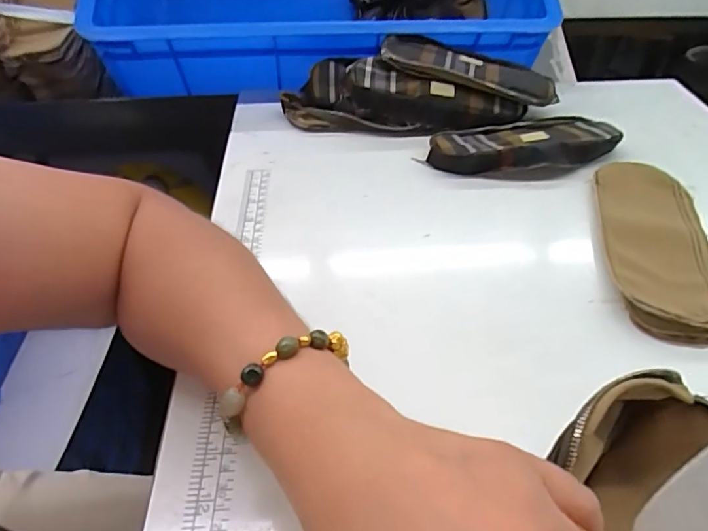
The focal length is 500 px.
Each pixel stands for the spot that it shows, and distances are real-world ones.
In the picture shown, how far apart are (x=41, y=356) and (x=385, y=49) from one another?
0.619 metres

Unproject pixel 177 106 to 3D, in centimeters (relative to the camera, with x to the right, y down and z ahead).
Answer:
(-21.1, -19.1, 60.1)

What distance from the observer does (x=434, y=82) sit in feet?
1.670

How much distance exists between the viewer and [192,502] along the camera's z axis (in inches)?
10.32

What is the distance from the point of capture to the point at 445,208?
1.488ft

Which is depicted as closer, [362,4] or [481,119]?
[481,119]

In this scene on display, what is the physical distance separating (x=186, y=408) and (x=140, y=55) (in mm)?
417

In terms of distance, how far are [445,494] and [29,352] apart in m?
0.717

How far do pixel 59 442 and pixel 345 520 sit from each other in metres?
0.683

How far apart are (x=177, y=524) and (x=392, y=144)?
387 mm

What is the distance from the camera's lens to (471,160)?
1.526ft

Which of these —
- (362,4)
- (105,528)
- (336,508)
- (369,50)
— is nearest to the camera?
(336,508)

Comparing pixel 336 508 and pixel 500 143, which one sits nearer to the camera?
pixel 336 508

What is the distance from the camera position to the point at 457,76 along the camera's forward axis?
1.659 ft

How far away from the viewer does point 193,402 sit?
0.991ft

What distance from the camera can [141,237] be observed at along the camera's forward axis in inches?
11.49

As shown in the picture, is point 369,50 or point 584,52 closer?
point 369,50

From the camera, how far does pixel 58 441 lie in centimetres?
70.8

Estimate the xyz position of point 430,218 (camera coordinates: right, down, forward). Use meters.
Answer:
(0.069, -0.042, 0.454)

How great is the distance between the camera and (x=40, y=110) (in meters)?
0.587

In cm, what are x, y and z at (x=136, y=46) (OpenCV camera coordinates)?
(-23.0, -23.1, 52.9)

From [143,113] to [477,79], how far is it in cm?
39.0

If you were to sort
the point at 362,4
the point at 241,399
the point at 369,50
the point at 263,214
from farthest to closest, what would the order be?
1. the point at 362,4
2. the point at 369,50
3. the point at 263,214
4. the point at 241,399
